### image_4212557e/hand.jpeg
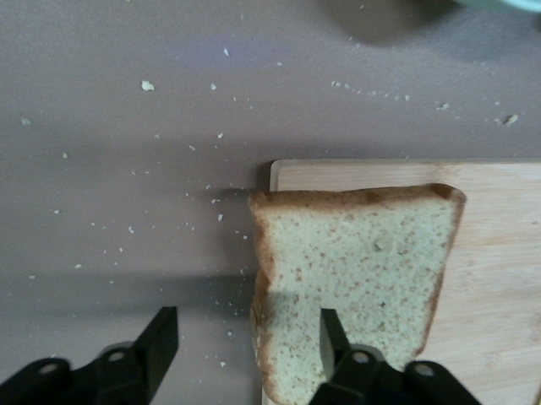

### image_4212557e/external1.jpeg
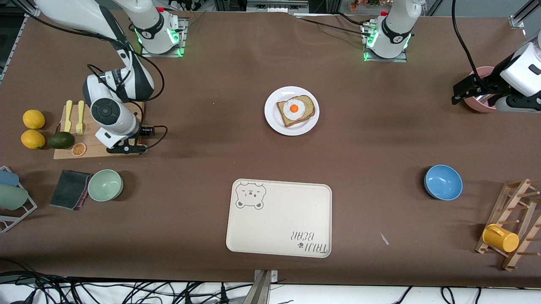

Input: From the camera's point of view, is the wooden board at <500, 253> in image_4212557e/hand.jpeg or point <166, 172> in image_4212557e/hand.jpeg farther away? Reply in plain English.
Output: It's the wooden board at <500, 253> in image_4212557e/hand.jpeg.
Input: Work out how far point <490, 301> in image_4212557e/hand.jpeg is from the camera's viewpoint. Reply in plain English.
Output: Close to 0.229 metres.
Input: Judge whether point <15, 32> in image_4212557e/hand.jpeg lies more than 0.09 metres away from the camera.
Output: Yes
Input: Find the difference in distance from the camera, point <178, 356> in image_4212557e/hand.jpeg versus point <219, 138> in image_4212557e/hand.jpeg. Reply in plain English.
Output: Just about 0.038 metres.
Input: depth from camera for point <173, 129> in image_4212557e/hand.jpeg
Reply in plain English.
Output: It's about 0.161 metres away.
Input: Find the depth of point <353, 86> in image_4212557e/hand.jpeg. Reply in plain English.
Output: 0.173 metres, roughly.
